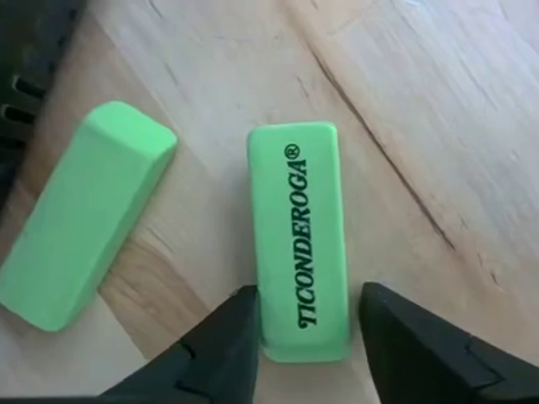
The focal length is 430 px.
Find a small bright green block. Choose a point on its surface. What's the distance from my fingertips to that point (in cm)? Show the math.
Where the fingertips would meet: pixel (320, 308), depth: about 10.9 cm
Small bright green block: pixel (108, 172), depth: about 10.5 cm
Ahead = object depth - fingertip depth = 10.5 - 10.9 = -0.4 cm
Right of the fingertips: about -5.2 cm
Down from the fingertips: about -3.4 cm
Total distance = sqrt(ahead^2 + right^2 + down^2) = sqrt((-0.4)^2 + (-5.2)^2 + (-3.4)^2) = 6.2 cm
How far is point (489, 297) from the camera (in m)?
0.10
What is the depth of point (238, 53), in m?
0.11
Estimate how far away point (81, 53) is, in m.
0.11
